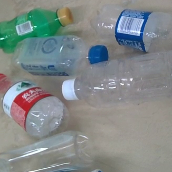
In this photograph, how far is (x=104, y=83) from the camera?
0.259 metres

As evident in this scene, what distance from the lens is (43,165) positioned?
0.259 meters

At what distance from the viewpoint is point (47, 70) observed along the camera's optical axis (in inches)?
13.12

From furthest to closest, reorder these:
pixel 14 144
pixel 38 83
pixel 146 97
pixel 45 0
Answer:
pixel 45 0 → pixel 38 83 → pixel 14 144 → pixel 146 97

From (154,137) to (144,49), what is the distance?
4.81 inches

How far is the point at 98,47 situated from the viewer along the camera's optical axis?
29.9cm

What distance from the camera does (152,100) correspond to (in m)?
0.250

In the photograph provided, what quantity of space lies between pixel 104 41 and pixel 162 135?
0.176 metres

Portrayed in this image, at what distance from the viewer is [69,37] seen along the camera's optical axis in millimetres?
318

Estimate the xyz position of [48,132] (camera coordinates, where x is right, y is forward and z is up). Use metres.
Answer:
(-0.050, 0.285, -0.062)

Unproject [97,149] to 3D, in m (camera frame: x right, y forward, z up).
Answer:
(0.017, 0.294, -0.088)

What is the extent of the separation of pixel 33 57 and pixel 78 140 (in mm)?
153

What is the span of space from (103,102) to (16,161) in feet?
0.431

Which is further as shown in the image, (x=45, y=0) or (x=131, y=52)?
(x=45, y=0)

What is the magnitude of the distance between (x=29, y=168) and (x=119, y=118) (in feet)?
0.432

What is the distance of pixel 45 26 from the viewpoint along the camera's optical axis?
36.4 cm

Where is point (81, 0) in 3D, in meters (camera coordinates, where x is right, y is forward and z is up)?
(-0.009, 0.409, 0.172)

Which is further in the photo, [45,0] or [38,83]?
[45,0]

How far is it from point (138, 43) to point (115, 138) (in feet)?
0.445

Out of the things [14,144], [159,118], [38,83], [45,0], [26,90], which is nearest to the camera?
[159,118]

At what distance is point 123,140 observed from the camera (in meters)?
0.282

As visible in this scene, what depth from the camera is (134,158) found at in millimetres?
268

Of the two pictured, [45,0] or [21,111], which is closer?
[21,111]
